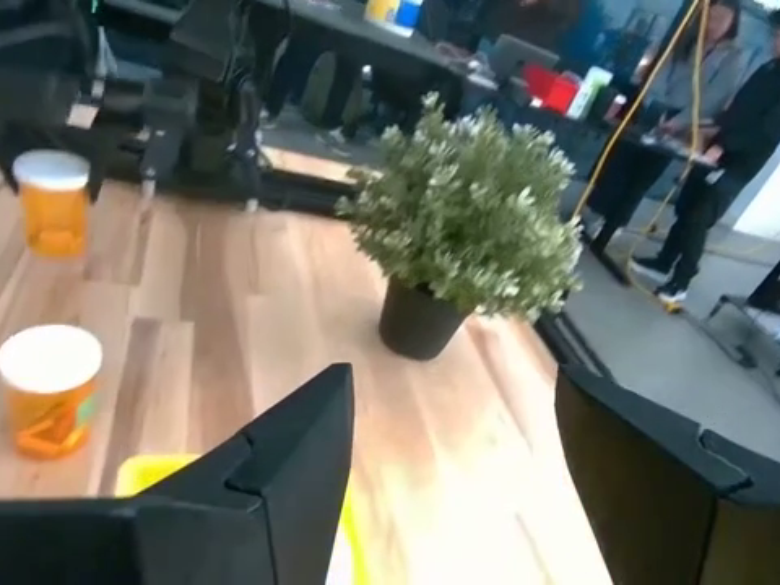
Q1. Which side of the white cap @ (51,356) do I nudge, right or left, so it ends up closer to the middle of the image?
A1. Left

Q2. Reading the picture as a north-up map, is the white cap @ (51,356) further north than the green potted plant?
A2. No

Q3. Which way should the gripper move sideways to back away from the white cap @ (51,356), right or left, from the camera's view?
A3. Right

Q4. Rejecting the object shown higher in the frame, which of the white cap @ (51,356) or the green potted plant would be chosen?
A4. The white cap

